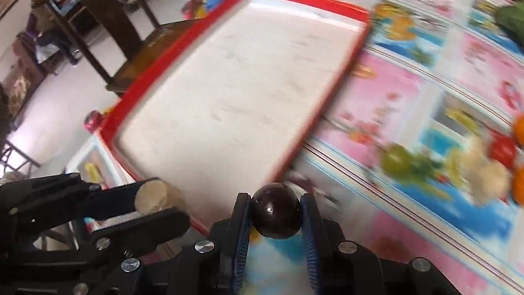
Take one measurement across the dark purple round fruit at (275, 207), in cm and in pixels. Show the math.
Physical span ≈ 2.7 cm
Edges: (275, 182), (275, 239)
Span in pixels = 239 - 182 = 57 px
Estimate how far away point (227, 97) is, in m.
0.249
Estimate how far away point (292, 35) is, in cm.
28.4
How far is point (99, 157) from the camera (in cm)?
24.6
